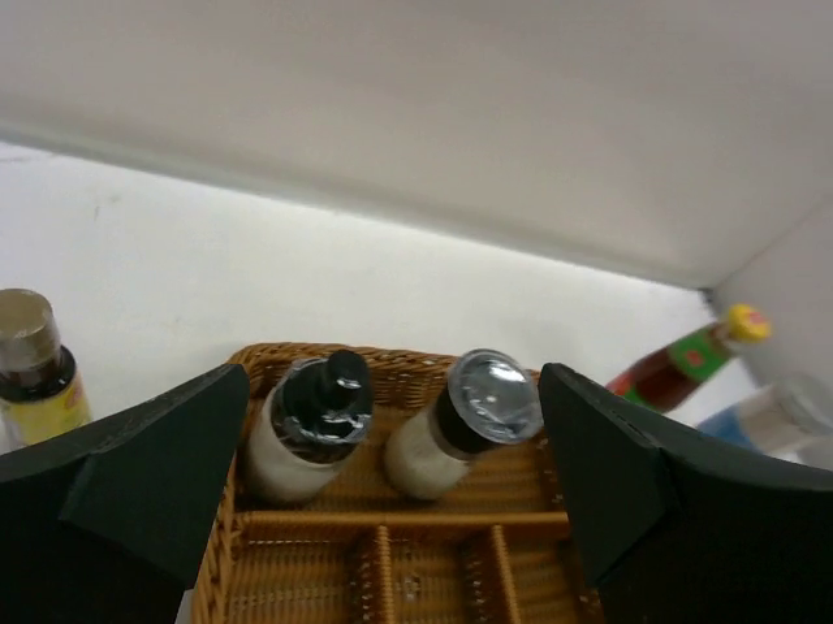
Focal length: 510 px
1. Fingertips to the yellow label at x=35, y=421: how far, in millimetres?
219mm.
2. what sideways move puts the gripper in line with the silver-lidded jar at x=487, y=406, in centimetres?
Right by 5.2cm.
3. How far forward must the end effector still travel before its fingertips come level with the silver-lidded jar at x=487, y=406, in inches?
2.7in.
